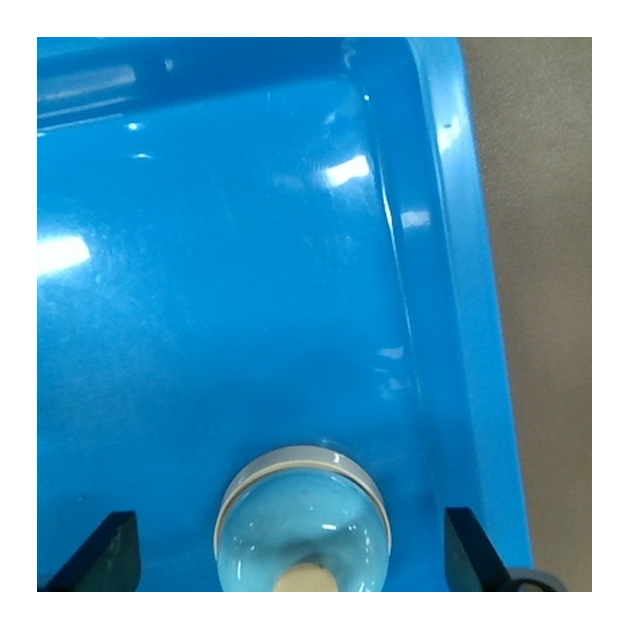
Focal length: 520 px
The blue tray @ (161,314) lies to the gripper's left.
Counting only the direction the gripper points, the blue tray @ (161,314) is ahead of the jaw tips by 1.2in.
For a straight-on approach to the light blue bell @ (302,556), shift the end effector 0.1in to the right and 0.5in down.
